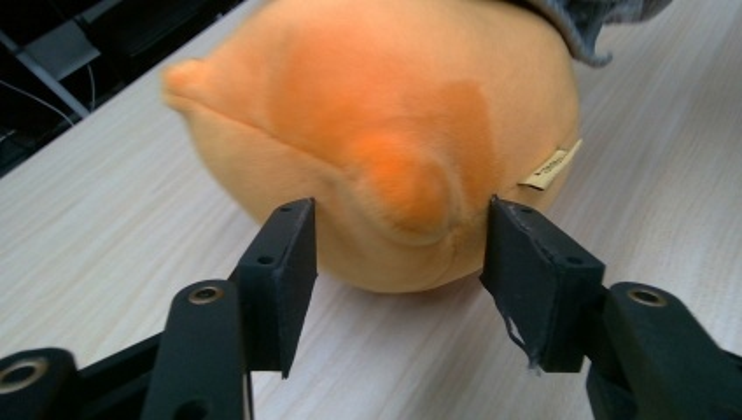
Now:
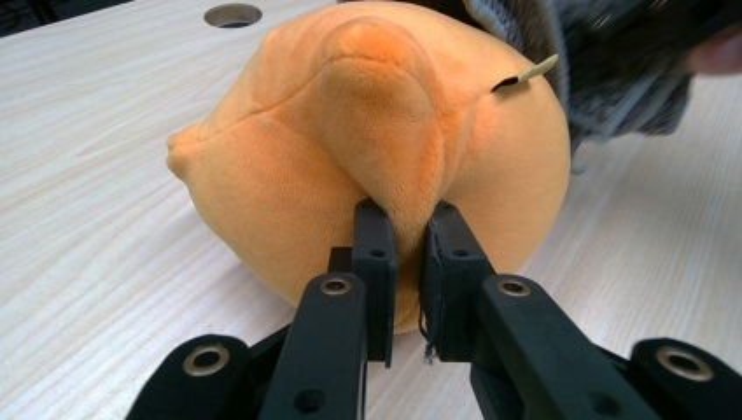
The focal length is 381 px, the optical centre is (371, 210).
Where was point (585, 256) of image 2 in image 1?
[650, 197]
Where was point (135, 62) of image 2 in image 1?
hidden
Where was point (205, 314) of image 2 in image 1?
hidden
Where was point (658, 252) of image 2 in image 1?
out of view
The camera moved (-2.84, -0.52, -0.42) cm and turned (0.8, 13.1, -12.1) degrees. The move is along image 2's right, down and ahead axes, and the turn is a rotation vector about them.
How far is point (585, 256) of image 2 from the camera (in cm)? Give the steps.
Match in image 1: (650, 197)
Lens distortion: small
With the camera's turn undone = (650, 197) rotated by (-0.8, -13.1, 12.1) degrees = (531, 247)
Parallax in x = 531 - 585 = -54 px
Pixels from centre = 531 - 371 = 160 px
Depth = (focal length × move right - pixels from centre × move ahead) / parallax = (381 × (-2.84) - 160 × (-0.42)) / (-54) = (-1082.04 - (-67.2)) / (-54) = -1014.84 / (-54) = 18.8 cm
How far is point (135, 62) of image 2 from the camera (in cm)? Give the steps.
Match in image 1: hidden, so can't triangulate
Depth by eye ≈ 27.6 cm
